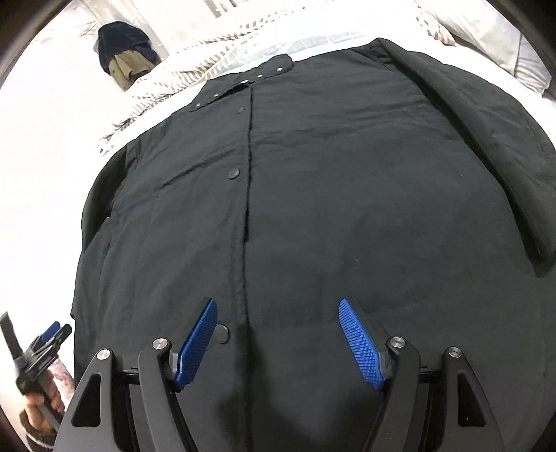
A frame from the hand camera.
From the lens, the spot at 259,90 is about 320 millimetres away.
Straight-line distance, the spot at 233,340 to the spot at 345,267: 91 millimetres.
Seen from the camera, the spot at 104,333 lies at a depth of 196 millimetres.
The Euclidean distance from the spot at 259,90 to the spot at 289,335 measures 391 millimetres.
From the look of it, the spot at 233,340 is 137 millimetres from the camera.
Seen from the camera, the spot at 345,267 lies at a depth of 134 millimetres.
The depth of the spot at 251,146 is 235 millimetres.
